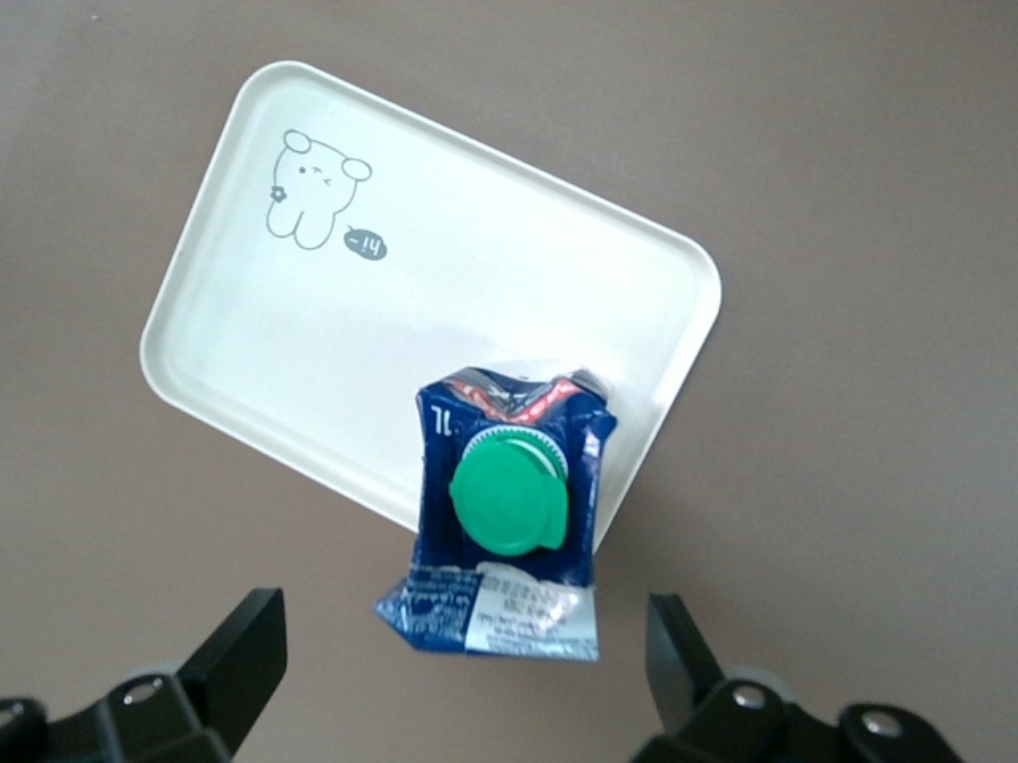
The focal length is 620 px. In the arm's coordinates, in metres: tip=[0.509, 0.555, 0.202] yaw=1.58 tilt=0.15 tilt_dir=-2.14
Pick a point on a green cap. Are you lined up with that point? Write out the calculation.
Green cap: at (511, 499)
Where the gripper would land: (495, 558)
Offset right in the image ≈ 0.006 m
Offset up in the image ≈ 0.020 m
Image right, in the arm's axes = (cos(yaw), sin(yaw)) = (cos(1.58), sin(1.58)) = (-0.009, 1.000)
Image up, in the arm's axes = (-sin(yaw), cos(yaw)) = (-1.000, -0.009)
Move = offset right · image right + offset up · image up = 0.006 · (-0.009, 1.000) + 0.020 · (-1.000, -0.009) = (-0.020, 0.006) m
New position = tip + move = (0.509, 0.555) + (-0.020, 0.006) = (0.489, 0.561) m
Length of the move = √((-0.020)² + 0.006²) = 0.021 m
Lined up (within 0.02 m)? 0.021 ≥ 0.02, so no
